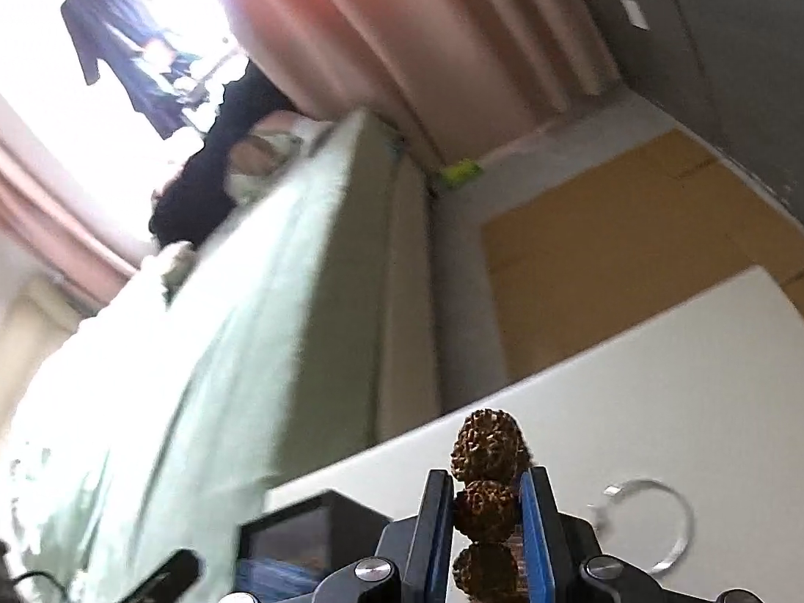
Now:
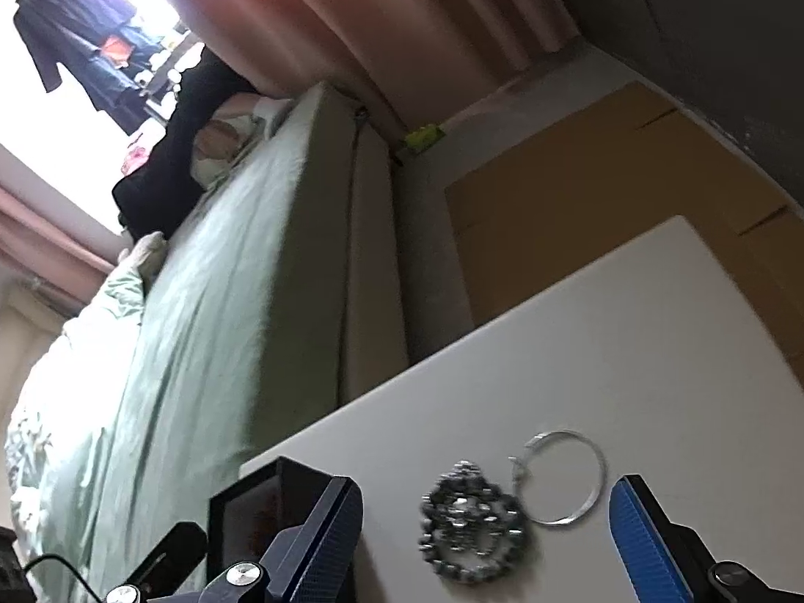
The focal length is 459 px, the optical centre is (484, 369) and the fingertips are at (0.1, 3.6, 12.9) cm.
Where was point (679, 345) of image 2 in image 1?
[760, 395]
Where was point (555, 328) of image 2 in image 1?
[630, 372]
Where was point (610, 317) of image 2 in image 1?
[690, 365]
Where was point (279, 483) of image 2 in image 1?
[328, 518]
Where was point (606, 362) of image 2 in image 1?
[686, 411]
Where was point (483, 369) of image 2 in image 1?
[549, 410]
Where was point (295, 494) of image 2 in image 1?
[344, 534]
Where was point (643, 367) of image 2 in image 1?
[724, 417]
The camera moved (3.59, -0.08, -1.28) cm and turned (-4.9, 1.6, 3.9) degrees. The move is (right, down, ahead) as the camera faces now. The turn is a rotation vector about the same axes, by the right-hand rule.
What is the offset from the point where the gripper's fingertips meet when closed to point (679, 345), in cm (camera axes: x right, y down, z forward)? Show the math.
Same point in image 1: (760, 395)
Lens distortion: too large to triangulate
Depth by eye ≈ 22.3 cm
Right of the camera ≈ 10.1 cm
Down from the camera ≈ -1.3 cm
From the fingertips = (right, down, depth) - fingertips = (10.1, -1.3, 22.3) - (0.1, 3.6, 12.9) = (10.0, -4.9, 9.4) cm
If I closed now, would that point be between the fingertips? no
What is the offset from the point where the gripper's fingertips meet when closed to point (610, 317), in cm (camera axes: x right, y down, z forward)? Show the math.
Same point in image 1: (690, 365)
Lens distortion: too large to triangulate
Depth by eye ≈ 25.5 cm
Right of the camera ≈ 7.2 cm
Down from the camera ≈ -3.0 cm
From the fingertips = (right, down, depth) - fingertips = (7.2, -3.0, 25.5) - (0.1, 3.6, 12.9) = (7.1, -6.6, 12.6) cm
If I closed now, would that point be between the fingertips? no
